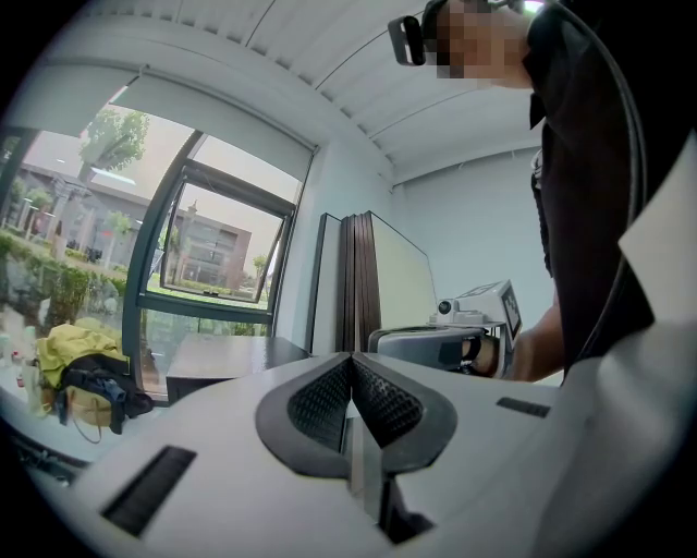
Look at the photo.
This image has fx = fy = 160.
Of point column 486, row 360 and point column 364, row 389, nearest the camera position is point column 364, row 389.
Point column 472, row 353 lies at a distance from point column 486, row 360 of about 27 mm.
The camera's distance to point column 472, row 353 comes out to 129 mm.
Seen from the camera, point column 454, row 340 lies at a depth of 117 mm.
